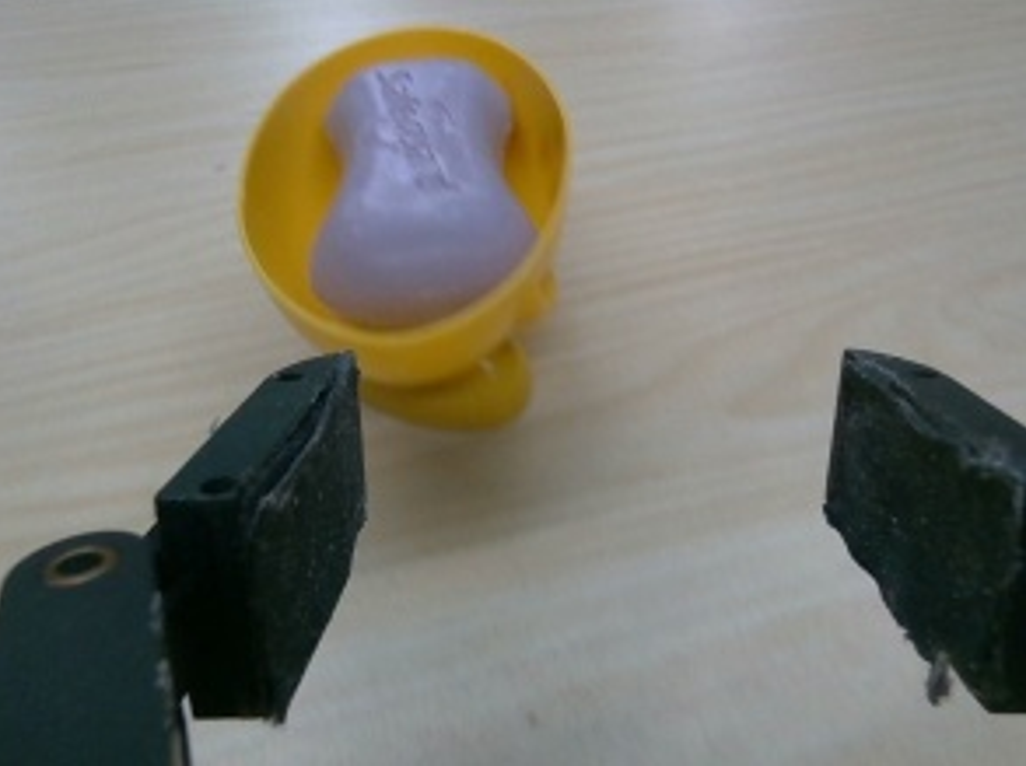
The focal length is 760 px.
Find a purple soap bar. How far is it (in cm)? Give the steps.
Pixel: (428, 232)
Edges: (337, 194), (513, 194)
Size in pixels = 513 - 337 = 176 px
Actual size ≈ 3.8 cm
Distance from the camera = focal length × actual size / size in pixels = 760 × 3.8 / 176 = 16.4 cm
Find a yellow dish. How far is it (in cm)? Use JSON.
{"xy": [442, 372], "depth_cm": 15.6}
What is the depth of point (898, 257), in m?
0.242
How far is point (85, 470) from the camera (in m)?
0.183
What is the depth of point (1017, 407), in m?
0.200
